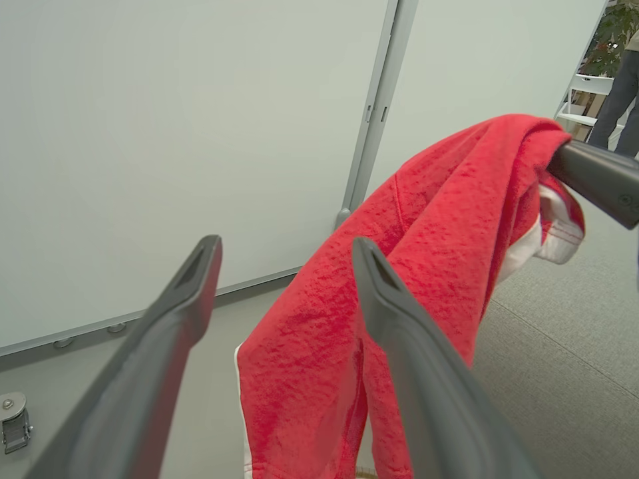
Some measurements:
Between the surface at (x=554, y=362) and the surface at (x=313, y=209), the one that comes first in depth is the surface at (x=554, y=362).
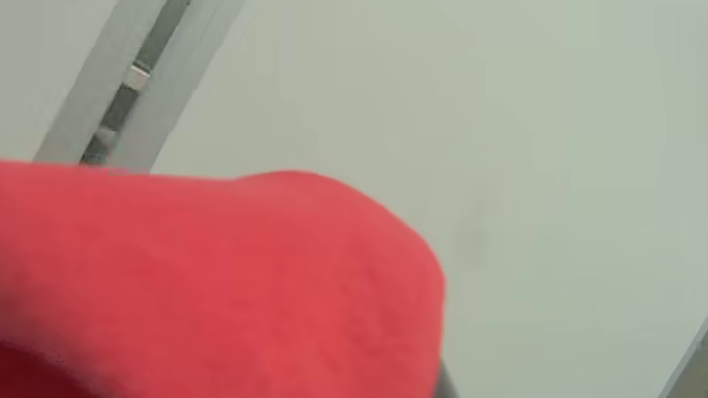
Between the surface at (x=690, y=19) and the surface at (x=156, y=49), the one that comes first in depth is the surface at (x=156, y=49).
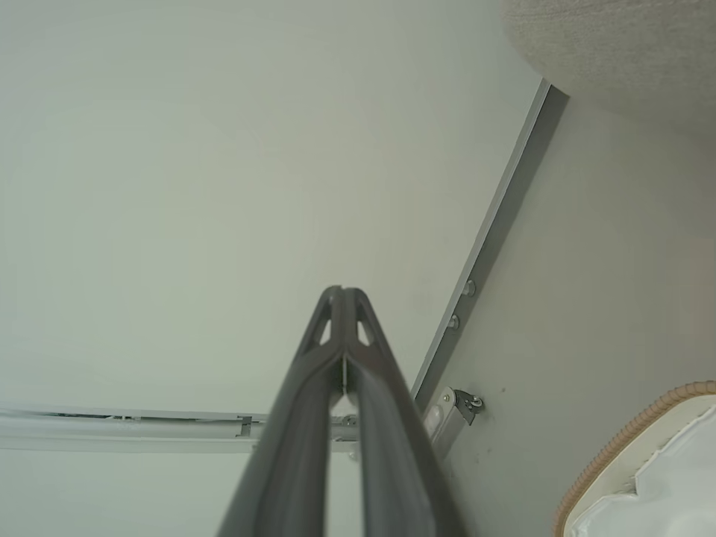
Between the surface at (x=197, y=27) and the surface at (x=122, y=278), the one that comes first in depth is the surface at (x=197, y=27).
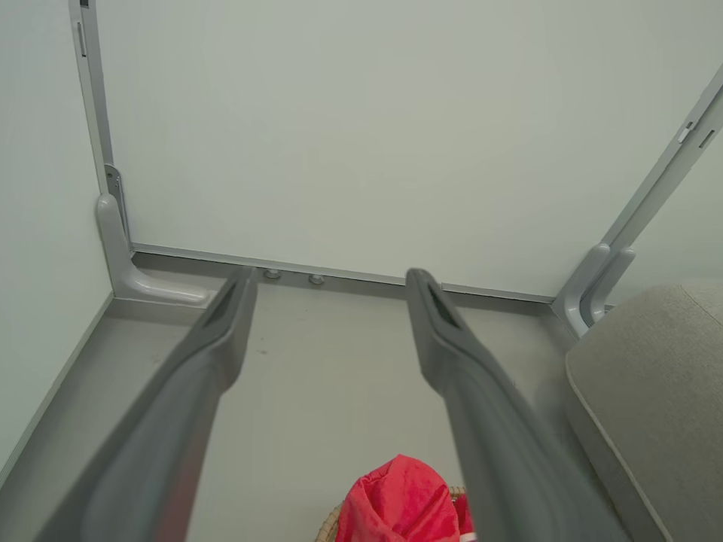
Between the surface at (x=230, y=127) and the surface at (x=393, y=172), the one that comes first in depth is the surface at (x=230, y=127).
